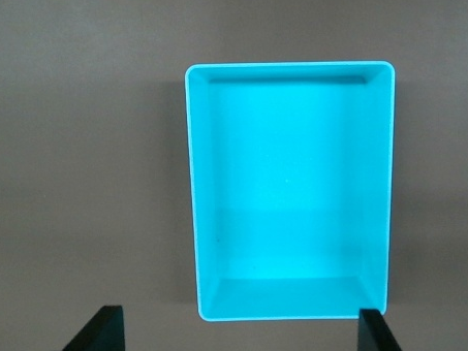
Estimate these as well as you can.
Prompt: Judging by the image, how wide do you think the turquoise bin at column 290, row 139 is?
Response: Side to side, the width of the turquoise bin at column 290, row 139 is about 246 mm.

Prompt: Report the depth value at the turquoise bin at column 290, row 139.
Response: The camera is separated from the turquoise bin at column 290, row 139 by 562 mm.

